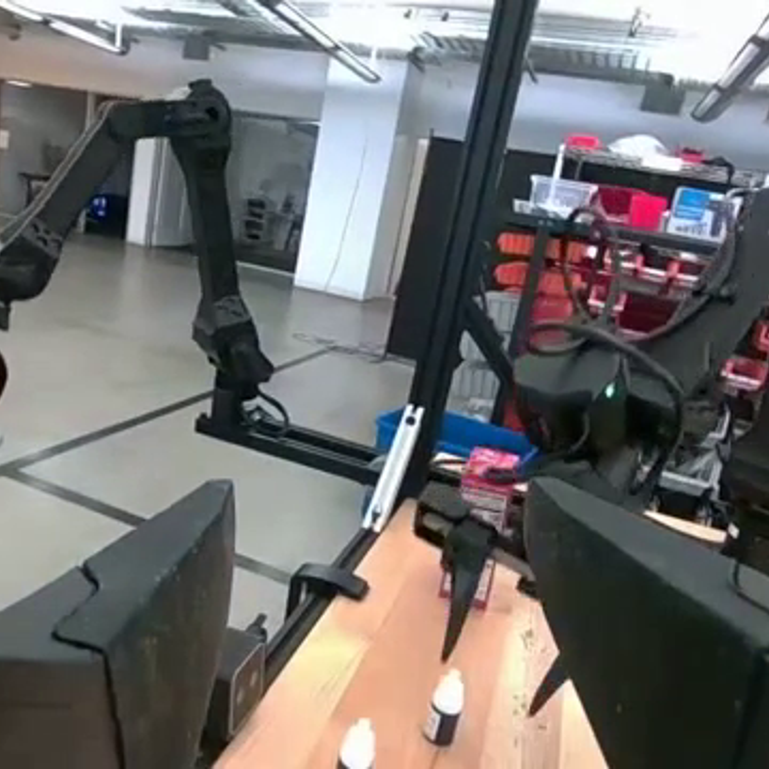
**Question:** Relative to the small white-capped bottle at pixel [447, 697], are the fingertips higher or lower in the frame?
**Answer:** The fingertips are higher in the frame.

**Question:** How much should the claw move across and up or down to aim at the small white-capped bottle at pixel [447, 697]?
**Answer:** Just 7.4 centimeters to the right and 27.3 centimeters down.

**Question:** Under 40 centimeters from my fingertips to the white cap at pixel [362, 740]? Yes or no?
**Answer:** Yes

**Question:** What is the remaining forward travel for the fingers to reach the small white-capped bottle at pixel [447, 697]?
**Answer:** I'd say 23.5 centimeters.

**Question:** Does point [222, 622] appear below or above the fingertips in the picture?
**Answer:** In the picture, point [222, 622] is below the fingertips.

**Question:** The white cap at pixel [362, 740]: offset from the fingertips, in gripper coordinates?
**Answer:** The hand-frame displacement from the fingertips to the white cap at pixel [362, 740] is 1.7 centimeters to the right, 25.1 centimeters down and 18.3 centimeters forward.

